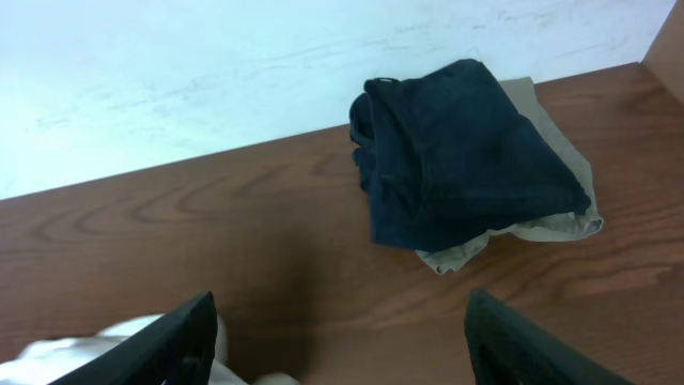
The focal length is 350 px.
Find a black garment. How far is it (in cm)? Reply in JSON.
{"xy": [466, 175], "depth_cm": 42.7}
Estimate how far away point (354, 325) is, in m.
0.42
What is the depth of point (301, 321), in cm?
43.6
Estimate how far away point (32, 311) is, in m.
0.53
